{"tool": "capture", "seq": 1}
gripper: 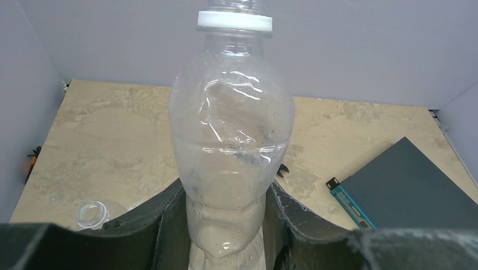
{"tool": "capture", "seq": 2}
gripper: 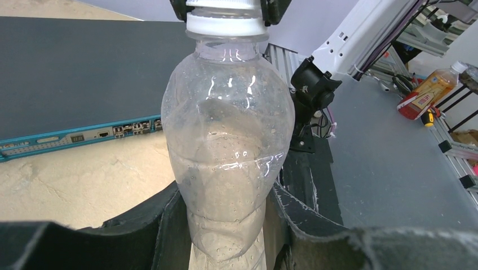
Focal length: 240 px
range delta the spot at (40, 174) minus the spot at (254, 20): 0.259 m
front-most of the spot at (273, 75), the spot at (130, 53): the spot at (273, 75)
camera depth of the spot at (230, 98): 0.083 m
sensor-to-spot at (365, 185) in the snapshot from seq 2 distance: 0.516 m
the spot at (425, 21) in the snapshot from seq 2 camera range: 1.190 m
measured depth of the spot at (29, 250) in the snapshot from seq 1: 0.034 m
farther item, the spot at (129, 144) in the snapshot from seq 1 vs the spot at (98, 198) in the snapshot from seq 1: the spot at (129, 144) in the snapshot from seq 1
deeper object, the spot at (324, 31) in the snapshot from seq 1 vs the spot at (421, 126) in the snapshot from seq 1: the spot at (421, 126) in the snapshot from seq 1
